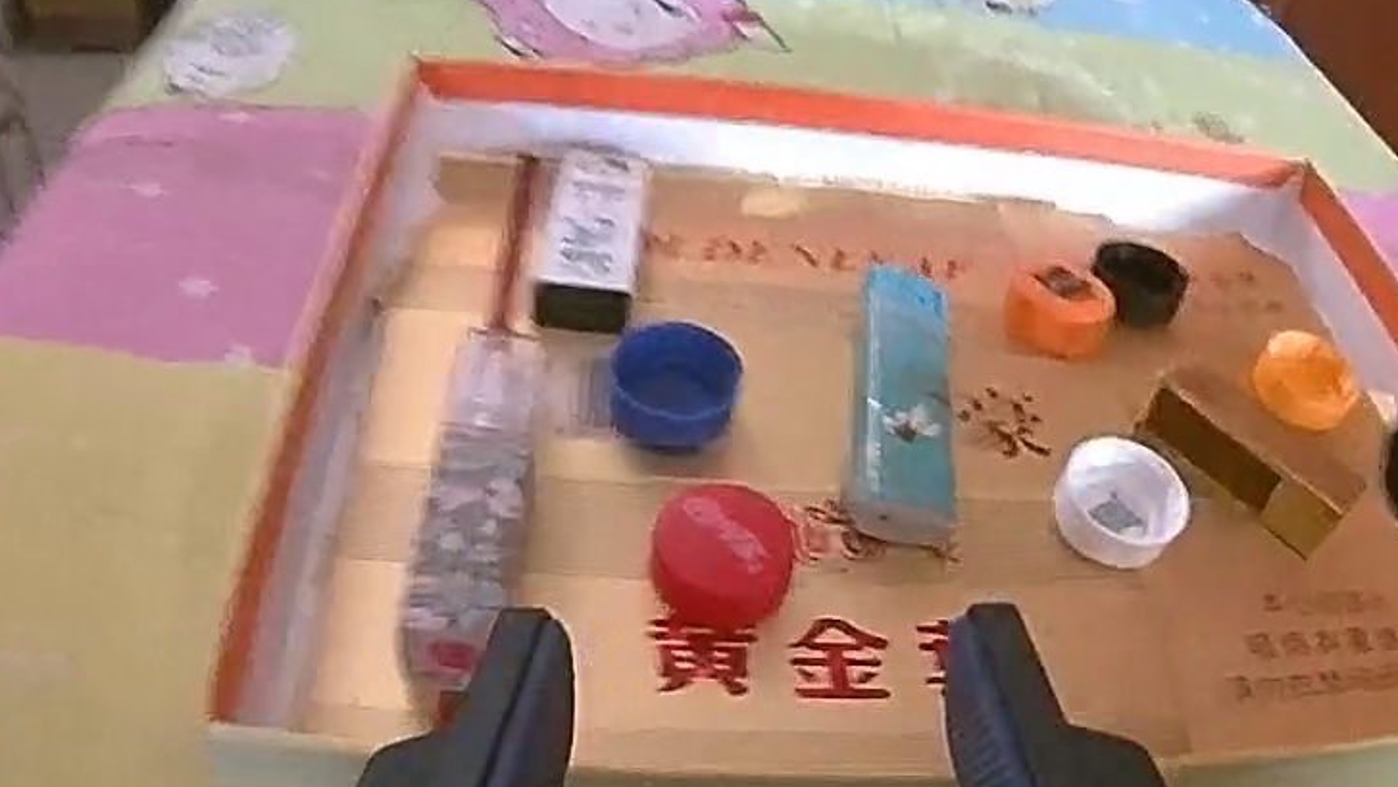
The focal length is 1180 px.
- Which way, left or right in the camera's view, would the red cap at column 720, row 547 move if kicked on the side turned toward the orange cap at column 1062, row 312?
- left
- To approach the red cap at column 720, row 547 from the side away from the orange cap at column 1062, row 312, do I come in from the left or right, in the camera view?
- left
